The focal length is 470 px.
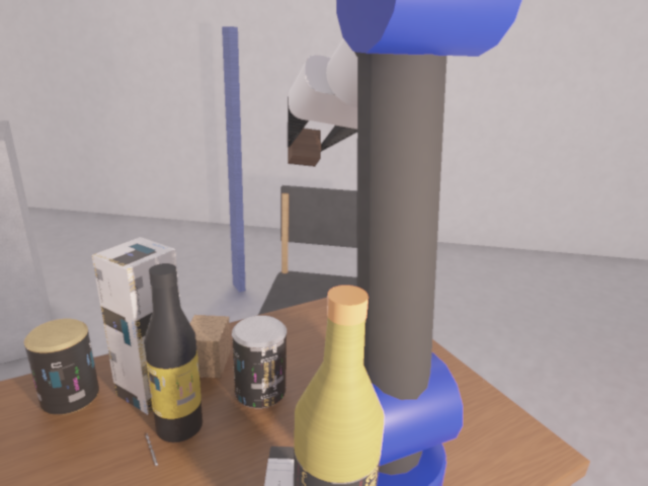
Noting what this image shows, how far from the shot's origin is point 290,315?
875mm

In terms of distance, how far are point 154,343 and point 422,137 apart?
0.373 metres

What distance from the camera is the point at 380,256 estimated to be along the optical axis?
0.447 metres

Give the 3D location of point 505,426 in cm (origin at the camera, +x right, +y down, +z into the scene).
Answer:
(24.9, 25.2, 64.0)

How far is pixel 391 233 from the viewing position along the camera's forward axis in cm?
43.6

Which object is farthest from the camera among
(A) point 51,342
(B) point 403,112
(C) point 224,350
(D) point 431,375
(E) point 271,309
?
(E) point 271,309

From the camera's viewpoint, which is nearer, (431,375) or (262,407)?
(431,375)

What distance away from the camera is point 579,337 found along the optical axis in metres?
2.496

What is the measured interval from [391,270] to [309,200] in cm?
148.3

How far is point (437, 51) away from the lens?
0.391 metres

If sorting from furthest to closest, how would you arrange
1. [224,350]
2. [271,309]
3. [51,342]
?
[271,309]
[224,350]
[51,342]

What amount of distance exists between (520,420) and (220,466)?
41.0cm

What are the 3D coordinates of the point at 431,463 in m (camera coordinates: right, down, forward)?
(0.124, 0.253, 0.536)

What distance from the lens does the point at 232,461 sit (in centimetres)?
56.9

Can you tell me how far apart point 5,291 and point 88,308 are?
581mm

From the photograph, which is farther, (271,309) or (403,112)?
(271,309)

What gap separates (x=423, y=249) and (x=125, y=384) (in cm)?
45.5

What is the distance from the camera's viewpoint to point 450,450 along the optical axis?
0.599 metres

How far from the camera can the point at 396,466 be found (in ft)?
1.689

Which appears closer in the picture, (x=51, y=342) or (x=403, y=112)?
(x=403, y=112)

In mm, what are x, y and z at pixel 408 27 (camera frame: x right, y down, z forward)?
(63, -161, 349)

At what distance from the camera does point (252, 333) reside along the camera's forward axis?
0.627 meters

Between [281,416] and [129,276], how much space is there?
0.910ft
